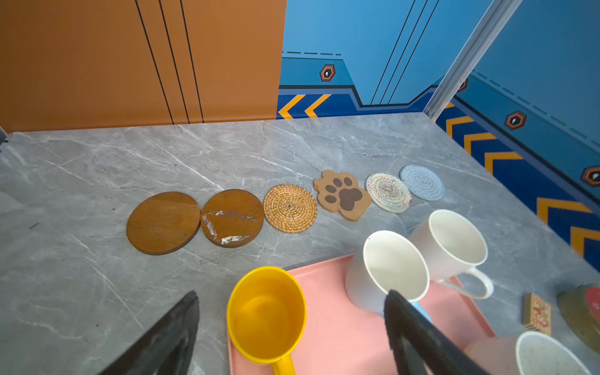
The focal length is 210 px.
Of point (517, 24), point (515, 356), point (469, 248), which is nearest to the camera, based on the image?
point (515, 356)

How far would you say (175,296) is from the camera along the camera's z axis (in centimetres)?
29.8

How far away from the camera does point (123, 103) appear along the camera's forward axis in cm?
47.9

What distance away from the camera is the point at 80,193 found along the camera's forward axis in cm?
37.0

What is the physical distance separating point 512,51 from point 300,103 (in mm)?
586

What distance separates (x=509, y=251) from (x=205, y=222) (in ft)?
1.973

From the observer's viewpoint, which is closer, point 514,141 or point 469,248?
point 469,248

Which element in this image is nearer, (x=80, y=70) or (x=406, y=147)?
(x=80, y=70)

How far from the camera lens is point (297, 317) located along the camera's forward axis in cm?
23.6

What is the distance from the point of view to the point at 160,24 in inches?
15.82

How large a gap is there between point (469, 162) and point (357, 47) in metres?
0.444

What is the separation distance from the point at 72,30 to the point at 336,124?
1.917ft

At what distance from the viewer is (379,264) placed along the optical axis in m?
0.317

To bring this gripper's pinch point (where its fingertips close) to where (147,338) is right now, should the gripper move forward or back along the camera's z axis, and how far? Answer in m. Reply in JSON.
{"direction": "back", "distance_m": 0.026}

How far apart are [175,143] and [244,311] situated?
372 mm

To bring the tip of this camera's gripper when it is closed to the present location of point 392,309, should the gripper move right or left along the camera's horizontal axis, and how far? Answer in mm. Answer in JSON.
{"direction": "right", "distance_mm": 42}

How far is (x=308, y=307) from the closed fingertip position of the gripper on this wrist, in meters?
0.249

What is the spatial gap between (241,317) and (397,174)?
45.4 cm

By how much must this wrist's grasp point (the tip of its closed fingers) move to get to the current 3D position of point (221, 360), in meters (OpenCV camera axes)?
(-0.088, 0.156, 0.169)

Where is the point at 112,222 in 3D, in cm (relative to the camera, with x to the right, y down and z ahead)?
(-29.7, 5.9, 34.8)

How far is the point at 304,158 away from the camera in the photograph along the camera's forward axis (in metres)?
0.511

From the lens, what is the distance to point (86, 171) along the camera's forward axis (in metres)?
0.400

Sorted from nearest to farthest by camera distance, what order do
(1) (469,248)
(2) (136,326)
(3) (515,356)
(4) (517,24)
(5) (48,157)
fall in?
1. (3) (515,356)
2. (2) (136,326)
3. (1) (469,248)
4. (5) (48,157)
5. (4) (517,24)

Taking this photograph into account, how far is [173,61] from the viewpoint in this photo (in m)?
0.451

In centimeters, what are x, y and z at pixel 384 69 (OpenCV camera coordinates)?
(27.3, -31.6, 62.4)

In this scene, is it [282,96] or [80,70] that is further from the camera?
[282,96]

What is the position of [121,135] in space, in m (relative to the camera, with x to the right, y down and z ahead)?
(-0.380, -0.100, 0.469)
